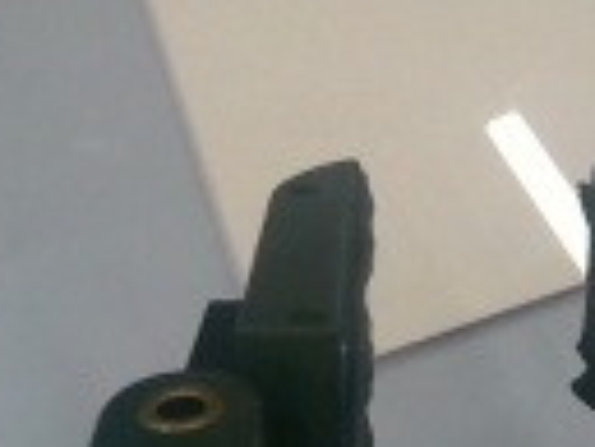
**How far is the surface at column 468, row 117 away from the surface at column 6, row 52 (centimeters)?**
about 11.0 cm

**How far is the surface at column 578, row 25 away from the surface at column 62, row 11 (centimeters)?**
about 12.5 cm

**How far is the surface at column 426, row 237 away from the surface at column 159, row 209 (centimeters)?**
about 5.5 cm

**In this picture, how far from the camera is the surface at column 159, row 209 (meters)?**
about 0.209 m

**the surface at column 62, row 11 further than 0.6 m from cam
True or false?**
false

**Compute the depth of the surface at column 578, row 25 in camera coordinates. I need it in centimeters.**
about 22.8 cm

